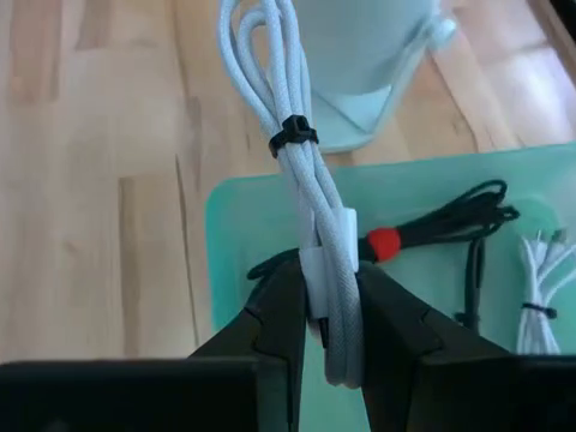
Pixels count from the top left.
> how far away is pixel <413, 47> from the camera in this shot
21cm.
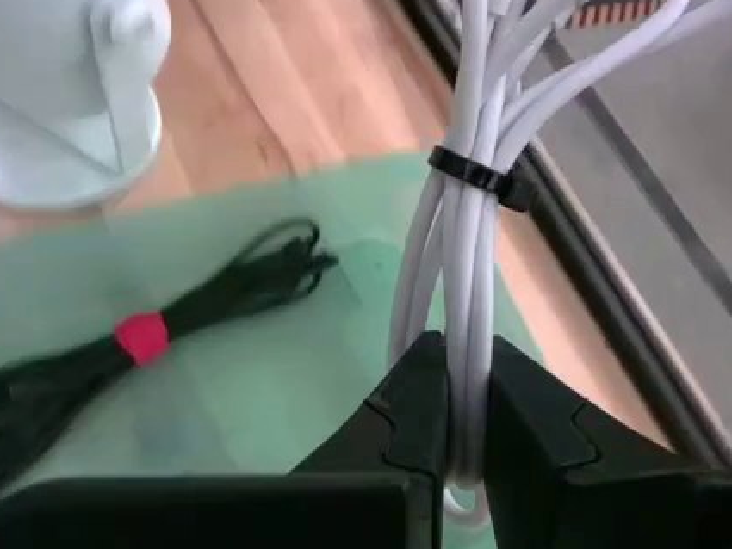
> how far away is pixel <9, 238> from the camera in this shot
27cm.
